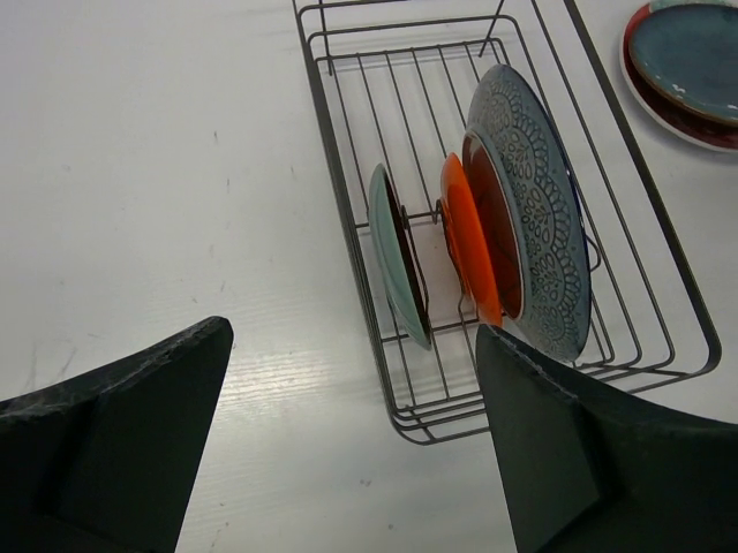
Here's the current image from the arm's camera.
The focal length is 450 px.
Carrying the small teal plate at pixel (385, 224) to the grey patterned plate at pixel (505, 108) means a horizontal move to the right in the frame.
The vertical direction in the picture that takes the red-orange plate at pixel (465, 235) to the grey patterned plate at pixel (505, 108) is up.
The sideways direction that takes the gripper toward the red-orange plate at pixel (465, 235) is right.
The vertical direction in the picture that takes the grey patterned plate at pixel (505, 108) to the small teal plate at pixel (385, 224) is down.
